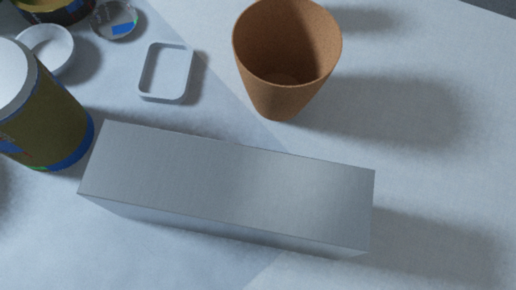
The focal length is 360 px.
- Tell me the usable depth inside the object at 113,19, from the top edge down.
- 0.6 centimetres
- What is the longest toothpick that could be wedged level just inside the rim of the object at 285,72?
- 8.4 centimetres
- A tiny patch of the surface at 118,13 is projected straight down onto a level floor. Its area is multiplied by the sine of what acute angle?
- 89 deg
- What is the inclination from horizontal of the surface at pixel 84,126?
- 90 deg
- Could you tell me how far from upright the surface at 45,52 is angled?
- 90 deg
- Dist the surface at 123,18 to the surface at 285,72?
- 18.9 centimetres
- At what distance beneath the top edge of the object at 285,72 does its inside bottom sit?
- 9.1 centimetres
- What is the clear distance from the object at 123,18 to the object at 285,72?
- 14.1 centimetres
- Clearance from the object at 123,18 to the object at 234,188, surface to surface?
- 13.6 centimetres
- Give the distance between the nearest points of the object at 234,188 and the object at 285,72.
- 4.8 centimetres
